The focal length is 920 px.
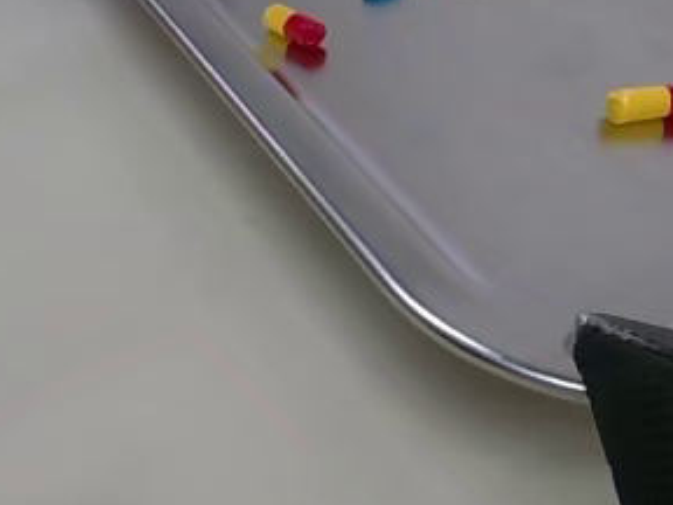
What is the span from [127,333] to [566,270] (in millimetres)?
86

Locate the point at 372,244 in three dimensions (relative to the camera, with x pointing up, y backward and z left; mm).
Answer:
(1, -157, -6)

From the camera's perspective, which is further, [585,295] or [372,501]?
[585,295]

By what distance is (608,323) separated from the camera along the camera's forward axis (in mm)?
104

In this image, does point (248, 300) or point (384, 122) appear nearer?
point (248, 300)

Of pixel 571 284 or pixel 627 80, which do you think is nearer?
pixel 571 284

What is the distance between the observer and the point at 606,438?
0.10 m

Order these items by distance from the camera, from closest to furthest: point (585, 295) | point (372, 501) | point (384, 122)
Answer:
1. point (372, 501)
2. point (585, 295)
3. point (384, 122)

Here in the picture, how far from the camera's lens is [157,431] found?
0.527ft

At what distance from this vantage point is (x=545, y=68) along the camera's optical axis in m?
0.23

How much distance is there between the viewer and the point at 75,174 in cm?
21.5

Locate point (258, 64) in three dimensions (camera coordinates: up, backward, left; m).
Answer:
(0.042, -0.205, 0.018)

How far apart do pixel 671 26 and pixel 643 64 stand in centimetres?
1.9

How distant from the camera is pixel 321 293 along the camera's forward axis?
183mm

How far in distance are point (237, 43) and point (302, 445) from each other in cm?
9.9

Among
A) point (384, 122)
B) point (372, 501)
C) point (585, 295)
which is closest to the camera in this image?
point (372, 501)

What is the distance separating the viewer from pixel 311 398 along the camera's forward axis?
0.541ft

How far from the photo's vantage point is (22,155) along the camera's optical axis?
0.22 metres

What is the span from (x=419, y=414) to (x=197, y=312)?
0.161ft

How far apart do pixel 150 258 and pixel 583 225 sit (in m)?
0.09

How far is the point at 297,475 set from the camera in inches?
6.04

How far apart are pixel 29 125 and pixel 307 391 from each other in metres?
0.12

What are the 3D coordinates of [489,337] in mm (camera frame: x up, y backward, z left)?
(-13, -140, -22)
